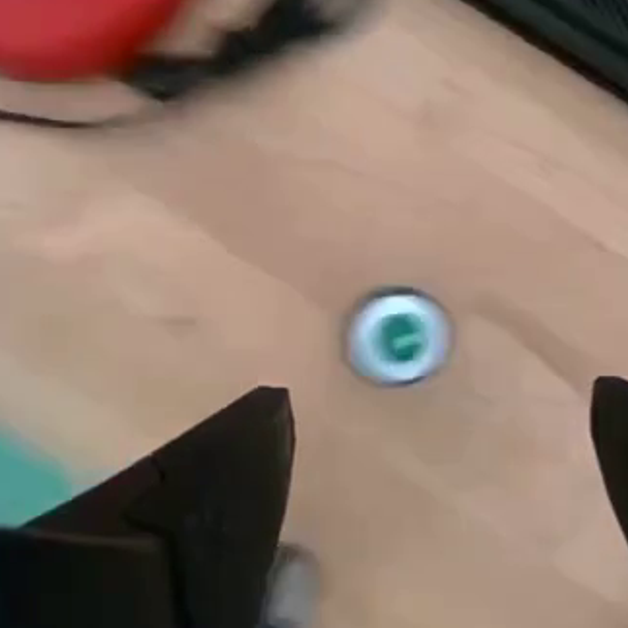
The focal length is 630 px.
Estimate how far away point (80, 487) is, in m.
0.278
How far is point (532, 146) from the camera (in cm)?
28.9
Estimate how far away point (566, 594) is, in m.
0.284
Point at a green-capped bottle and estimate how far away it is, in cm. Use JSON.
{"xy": [396, 336], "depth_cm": 27.9}
